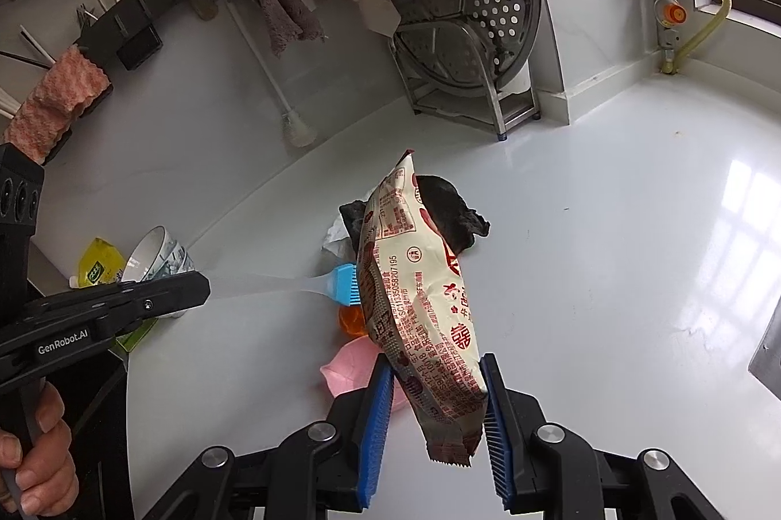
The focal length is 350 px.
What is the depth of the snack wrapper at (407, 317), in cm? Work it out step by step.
Actual span ≈ 3.5 cm
Endpoints: (368, 327), (468, 302)
Apparent span = √((468 - 368)² + (327 - 302)²) = 103 px
Distance from the camera = focal length × actual span / apparent span = 350 × 3.5 / 103 = 11.9 cm
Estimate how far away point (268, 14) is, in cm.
29.5
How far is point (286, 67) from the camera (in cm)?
41.6
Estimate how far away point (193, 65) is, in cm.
33.3
